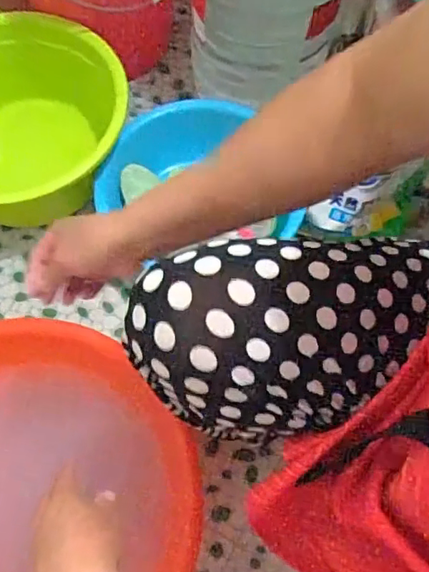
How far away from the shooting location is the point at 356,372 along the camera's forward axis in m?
0.382

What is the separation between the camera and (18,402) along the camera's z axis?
2.367 ft

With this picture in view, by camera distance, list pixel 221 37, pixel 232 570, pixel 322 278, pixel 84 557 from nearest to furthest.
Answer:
pixel 84 557 → pixel 322 278 → pixel 232 570 → pixel 221 37

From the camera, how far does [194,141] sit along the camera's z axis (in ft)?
3.272

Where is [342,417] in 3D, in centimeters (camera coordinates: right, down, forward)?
(9.7, 10.4, 40.5)

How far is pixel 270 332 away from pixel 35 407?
1.655 ft

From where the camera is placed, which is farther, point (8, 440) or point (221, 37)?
point (221, 37)

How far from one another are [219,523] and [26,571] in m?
0.281

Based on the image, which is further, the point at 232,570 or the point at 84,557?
the point at 232,570

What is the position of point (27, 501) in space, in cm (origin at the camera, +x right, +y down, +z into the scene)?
(-26.9, 31.2, 70.1)

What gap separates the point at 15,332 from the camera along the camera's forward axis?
708 millimetres

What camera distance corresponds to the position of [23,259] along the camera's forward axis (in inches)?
36.30

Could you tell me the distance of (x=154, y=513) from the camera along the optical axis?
734mm

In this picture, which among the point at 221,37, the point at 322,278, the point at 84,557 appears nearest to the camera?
the point at 84,557

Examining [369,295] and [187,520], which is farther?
[187,520]

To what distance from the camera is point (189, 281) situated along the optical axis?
0.339 metres

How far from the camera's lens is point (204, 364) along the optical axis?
1.111ft

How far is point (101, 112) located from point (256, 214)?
28.38 inches

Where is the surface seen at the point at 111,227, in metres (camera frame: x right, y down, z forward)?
(-0.089, -0.047, 0.448)

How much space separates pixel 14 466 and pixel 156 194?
0.496 metres

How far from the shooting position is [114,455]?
755mm

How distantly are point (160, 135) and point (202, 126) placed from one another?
7.7 centimetres

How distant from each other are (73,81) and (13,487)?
29.05 inches
